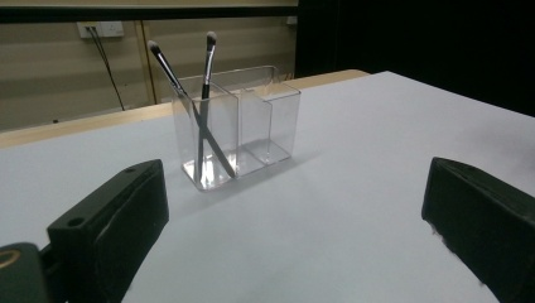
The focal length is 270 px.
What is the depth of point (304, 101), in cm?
49.9
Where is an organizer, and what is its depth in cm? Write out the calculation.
Pixel: (235, 136)
Edge pixels: (176, 137), (297, 117)
Size in the image = sqrt((297 - 176)^2 + (137 - 117)^2) = 123 px
Physical size ≈ 13.3 cm
Depth = focal length * physical size / size in the image = 270 * 13.3 / 123 = 29.2 cm
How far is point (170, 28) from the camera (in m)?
1.357
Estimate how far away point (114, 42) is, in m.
1.220
